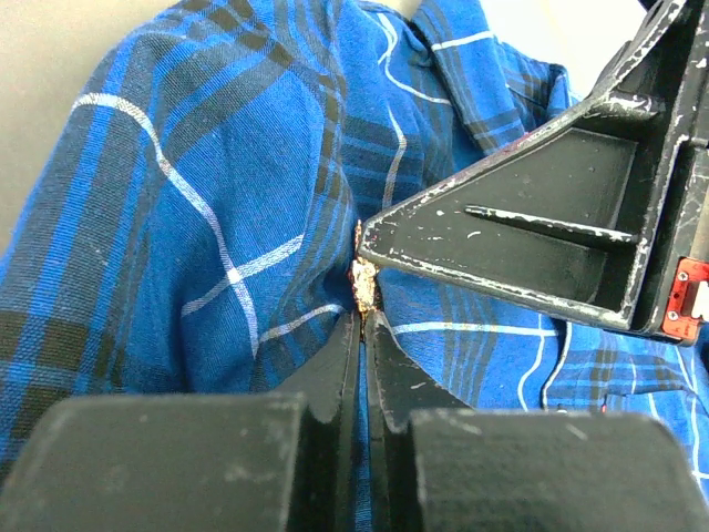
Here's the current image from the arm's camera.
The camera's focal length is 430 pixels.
(1) Give me the range from the camera to pixel <512, 167>. [mm] Tell me briefly.
Solution: Estimated at 131 millimetres.
(2) Give the depth of pixel <50, 247> relative to the camera. [mm] Tell me briefly.
Solution: It's roughly 71 millimetres from the lens.
(3) Please determine how far apart pixel <334, 53> and pixel <50, 247> are. [mm] Tell me briefly.
Solution: Roughly 99 millimetres.
(4) Find the distance between pixel <72, 191> and the camera. [mm] Tell me briefly.
Solution: It's about 76 millimetres away.
